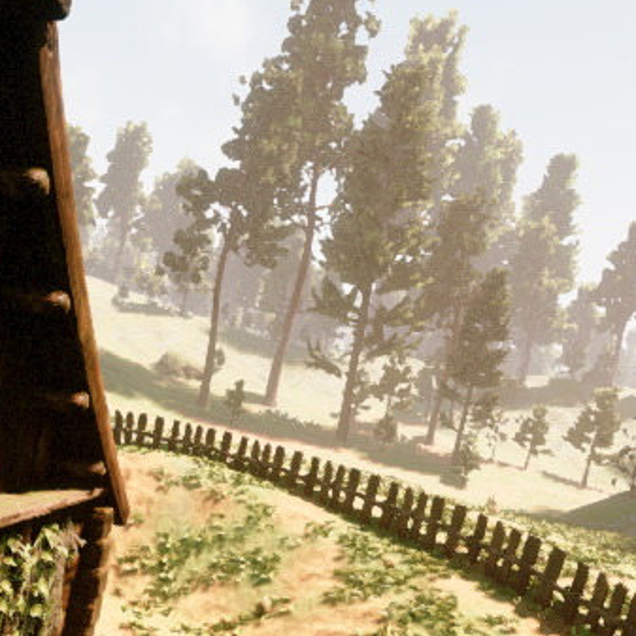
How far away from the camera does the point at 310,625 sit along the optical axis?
469 inches

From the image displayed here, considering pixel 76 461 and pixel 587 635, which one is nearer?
pixel 76 461

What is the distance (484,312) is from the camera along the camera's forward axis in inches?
2099

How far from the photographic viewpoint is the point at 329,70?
61.9 m

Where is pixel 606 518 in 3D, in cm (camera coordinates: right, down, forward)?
(1516, 1097, 3417)

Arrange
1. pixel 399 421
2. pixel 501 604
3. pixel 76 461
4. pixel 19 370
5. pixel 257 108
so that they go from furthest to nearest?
1. pixel 399 421
2. pixel 257 108
3. pixel 501 604
4. pixel 76 461
5. pixel 19 370

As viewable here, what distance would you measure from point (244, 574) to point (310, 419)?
4789 centimetres

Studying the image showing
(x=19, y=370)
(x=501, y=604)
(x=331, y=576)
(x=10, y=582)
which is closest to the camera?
(x=10, y=582)

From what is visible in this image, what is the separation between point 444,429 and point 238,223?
34149mm

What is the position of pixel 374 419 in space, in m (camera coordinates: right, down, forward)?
(6.30, 12.37, 72.37)

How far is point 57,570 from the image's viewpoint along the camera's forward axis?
5959 mm

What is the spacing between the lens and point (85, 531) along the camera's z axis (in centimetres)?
675

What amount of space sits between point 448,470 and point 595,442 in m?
14.4

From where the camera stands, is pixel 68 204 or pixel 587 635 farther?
pixel 587 635

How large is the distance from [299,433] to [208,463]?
3638 cm

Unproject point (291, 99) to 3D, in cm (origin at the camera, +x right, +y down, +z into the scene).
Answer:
(-305, -1971, 6034)

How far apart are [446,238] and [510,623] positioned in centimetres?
5185

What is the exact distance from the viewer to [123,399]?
4469cm

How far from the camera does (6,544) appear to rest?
483 centimetres

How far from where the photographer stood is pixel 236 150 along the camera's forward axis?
56.6m

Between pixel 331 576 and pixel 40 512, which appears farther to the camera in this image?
pixel 331 576

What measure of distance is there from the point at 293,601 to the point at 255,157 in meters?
46.0

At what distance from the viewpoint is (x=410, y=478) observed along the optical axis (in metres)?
42.9
